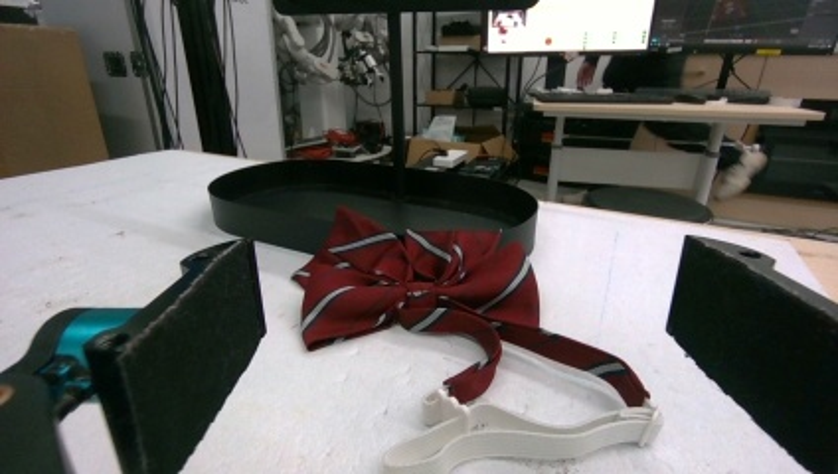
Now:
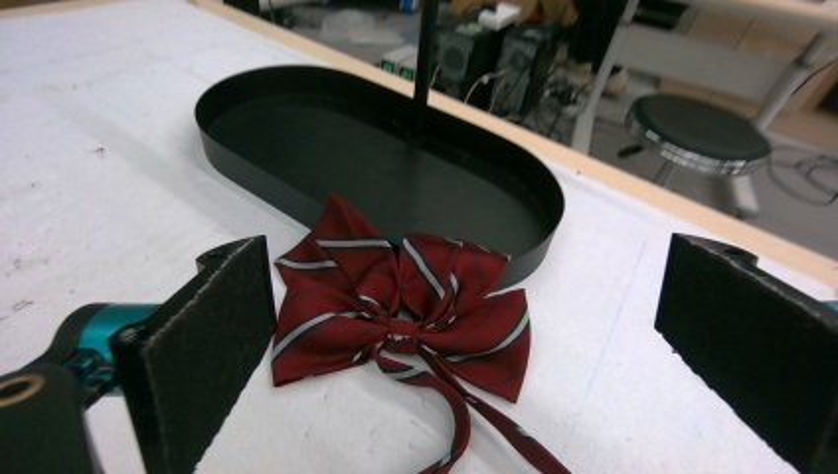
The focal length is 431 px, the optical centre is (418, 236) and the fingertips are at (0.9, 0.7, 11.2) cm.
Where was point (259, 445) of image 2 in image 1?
[301, 390]
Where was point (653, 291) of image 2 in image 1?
[636, 259]
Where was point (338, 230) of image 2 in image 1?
[348, 235]
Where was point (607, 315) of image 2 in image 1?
[601, 275]
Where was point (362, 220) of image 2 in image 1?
[369, 221]
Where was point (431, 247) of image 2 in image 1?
[432, 232]
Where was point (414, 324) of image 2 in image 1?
[429, 283]
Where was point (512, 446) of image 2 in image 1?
[544, 358]
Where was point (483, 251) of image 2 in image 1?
[477, 230]
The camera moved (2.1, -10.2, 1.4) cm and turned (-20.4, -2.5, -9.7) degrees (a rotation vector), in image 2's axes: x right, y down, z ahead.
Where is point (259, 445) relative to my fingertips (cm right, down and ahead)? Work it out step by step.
Same point in image 1: (301, 390)
Lens distortion: small
Corrected for the turn = (301, 390) rotated by (20.4, 2.5, 9.7) degrees = (316, 212)
Parallax in y = 212 - 445 = -233 px
Pixels from centre = 212 - 236 = -24 px
Depth = (focal length * move down - pixels from centre * move ahead) / parallax = (431 * (-10.2) - (-24) * 1.4) / (-233) = (-4396.2 - (-33.6)) / (-233) = -4362.6 / (-233) = 18.7 cm
Right of the camera = (x - centre x) * depth / focal length = (259 - 418) * 18.7 / 431 = -6.9 cm
Down from the camera = (y - centre y) * depth / focal length = (445 - 236) * 18.7 / 431 = 9.1 cm
Offset = (right, down, depth) - fingertips = (-6.9, 9.1, 18.7) - (0.9, 0.7, 11.2) = (-7.8, 8.4, 7.5) cm
Between the fingers? no
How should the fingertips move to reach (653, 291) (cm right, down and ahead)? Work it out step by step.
Same point in image 1: (636, 259)
Lens distortion: small
Corrected for the turn = (636, 259) rotated by (20.4, 2.5, 9.7) degrees = (673, 142)
Parallax in y = 142 - 291 = -149 px
Pixels from centre = 142 - 236 = -94 px
Depth = (focal length * move down - pixels from centre * move ahead) / parallax = (431 * (-10.2) - (-94) * 1.4) / (-149) = (-4396.2 - (-131.6)) / (-149) = -4264.6 / (-149) = 28.6 cm
Right of the camera ≈ 15.7 cm
Down from the camera ≈ 3.7 cm
Offset = (right, down, depth) - fingertips = (15.7, 3.7, 28.6) - (0.9, 0.7, 11.2) = (14.8, 3.0, 17.4) cm
Between the fingers? no
